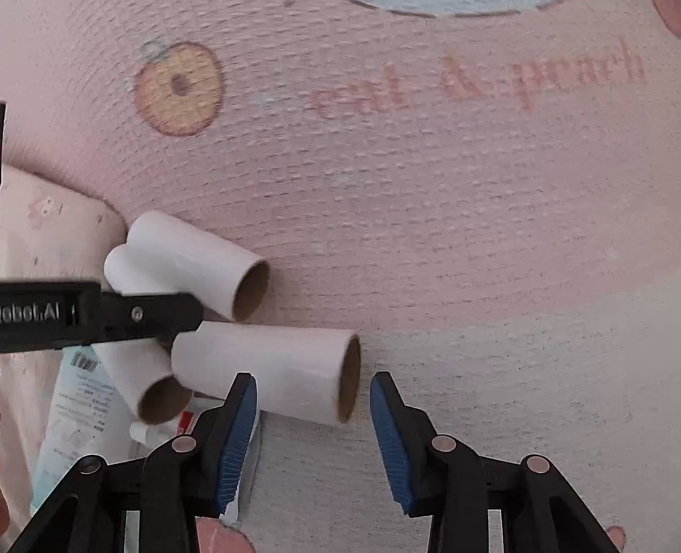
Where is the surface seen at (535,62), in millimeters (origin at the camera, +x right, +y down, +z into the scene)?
(84, -90, 99)

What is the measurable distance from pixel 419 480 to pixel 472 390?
0.330ft

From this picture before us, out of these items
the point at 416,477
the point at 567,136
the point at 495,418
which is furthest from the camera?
the point at 495,418

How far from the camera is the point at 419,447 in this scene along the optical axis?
77 millimetres

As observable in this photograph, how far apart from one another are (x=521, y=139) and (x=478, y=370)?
115mm

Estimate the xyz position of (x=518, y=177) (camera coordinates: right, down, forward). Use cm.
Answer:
(8.1, -4.5, 12.8)

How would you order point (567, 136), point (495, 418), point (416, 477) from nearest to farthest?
point (416, 477) < point (567, 136) < point (495, 418)

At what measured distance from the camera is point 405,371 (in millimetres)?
171

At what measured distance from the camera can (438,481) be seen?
0.068 meters

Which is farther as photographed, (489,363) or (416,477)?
(489,363)

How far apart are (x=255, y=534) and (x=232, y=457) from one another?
0.128 metres

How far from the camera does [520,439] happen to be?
135 mm

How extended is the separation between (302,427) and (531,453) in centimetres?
12.8

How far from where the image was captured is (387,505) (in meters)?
0.140

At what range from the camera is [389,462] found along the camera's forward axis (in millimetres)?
85

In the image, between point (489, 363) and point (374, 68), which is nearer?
point (374, 68)

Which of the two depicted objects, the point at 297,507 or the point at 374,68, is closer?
the point at 374,68

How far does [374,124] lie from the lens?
0.128 meters

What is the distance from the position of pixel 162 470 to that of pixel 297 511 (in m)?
0.127

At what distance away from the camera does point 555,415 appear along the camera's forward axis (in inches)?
5.25

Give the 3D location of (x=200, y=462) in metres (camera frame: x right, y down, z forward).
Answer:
(-0.034, 0.046, 0.067)

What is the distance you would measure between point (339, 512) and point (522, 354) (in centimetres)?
12.8

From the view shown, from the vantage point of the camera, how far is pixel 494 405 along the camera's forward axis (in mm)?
148
